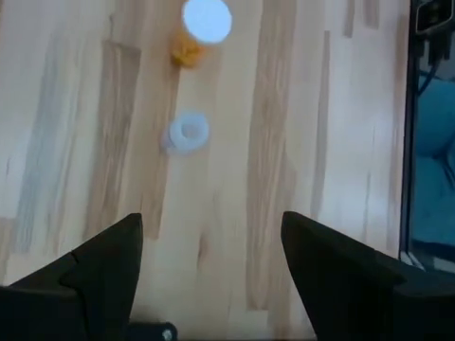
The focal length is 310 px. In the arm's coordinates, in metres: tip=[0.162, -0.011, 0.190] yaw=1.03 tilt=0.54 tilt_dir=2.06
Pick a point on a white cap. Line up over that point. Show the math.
White cap: at (207, 14)
Spot straight below the gripper: (134, 216)
Gap right in the image ~ 0.051 m
Gap up in the image ~ 0.175 m
Image right, in the arm's axes = (cos(yaw), sin(yaw)) = (cos(1.03), sin(1.03)) = (0.515, 0.857)
Image up, in the arm's axes = (-sin(yaw), cos(yaw)) = (-0.857, 0.515)
Move = gap right * image right + gap up * image up = 0.051 * (0.515, 0.857) + 0.175 * (-0.857, 0.515) = (-0.124, 0.134) m
New position = tip + move = (0.162, -0.011) + (-0.124, 0.134) = (0.038, 0.123) m
Distance to move = sqrt((-0.124)**2 + 0.134**2) = 0.183 m
Lined up already (within 0.02 m)? 0.183 >= 0.02, so no
